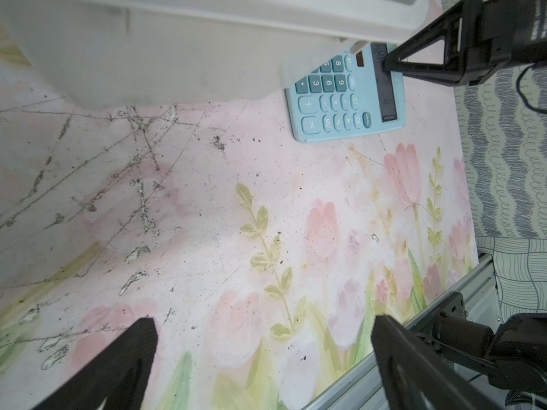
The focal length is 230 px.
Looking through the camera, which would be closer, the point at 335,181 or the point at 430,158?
the point at 335,181

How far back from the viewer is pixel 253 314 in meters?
0.224

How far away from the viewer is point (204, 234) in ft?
0.662

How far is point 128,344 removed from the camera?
0.257 feet

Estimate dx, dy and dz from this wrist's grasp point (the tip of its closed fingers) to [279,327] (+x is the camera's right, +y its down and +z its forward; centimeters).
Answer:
(0.9, 6.9, 14.2)

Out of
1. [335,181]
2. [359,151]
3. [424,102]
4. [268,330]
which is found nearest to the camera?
[268,330]

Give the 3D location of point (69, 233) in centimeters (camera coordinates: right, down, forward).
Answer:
(-13.9, 1.8, 15.1)

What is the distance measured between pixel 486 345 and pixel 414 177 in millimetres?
241

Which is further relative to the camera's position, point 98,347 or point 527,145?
point 527,145

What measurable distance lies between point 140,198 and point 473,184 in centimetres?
72.6

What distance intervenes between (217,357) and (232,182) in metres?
0.147

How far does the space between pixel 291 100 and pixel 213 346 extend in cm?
23.8

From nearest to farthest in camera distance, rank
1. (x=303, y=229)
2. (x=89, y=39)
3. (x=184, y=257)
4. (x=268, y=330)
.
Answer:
(x=89, y=39) < (x=184, y=257) < (x=268, y=330) < (x=303, y=229)

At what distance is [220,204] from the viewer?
0.694ft

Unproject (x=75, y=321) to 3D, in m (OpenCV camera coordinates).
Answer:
(-0.134, 0.073, 0.151)

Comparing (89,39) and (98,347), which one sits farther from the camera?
(98,347)

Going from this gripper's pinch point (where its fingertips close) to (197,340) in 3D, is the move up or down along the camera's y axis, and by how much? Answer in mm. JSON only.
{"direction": "down", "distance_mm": 59}

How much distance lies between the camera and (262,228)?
0.769ft

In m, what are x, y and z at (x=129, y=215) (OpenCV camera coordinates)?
(-0.110, 0.007, 0.171)

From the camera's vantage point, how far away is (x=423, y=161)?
425 millimetres

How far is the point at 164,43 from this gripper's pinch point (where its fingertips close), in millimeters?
119

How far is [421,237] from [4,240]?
496 mm

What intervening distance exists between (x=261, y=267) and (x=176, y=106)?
16.0 cm

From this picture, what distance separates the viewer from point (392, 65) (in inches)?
10.99

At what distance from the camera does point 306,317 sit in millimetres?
259

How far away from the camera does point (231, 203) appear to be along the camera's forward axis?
218 mm

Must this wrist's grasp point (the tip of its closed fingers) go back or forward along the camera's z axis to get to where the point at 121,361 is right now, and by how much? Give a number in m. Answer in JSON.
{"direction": "back", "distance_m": 0.022}
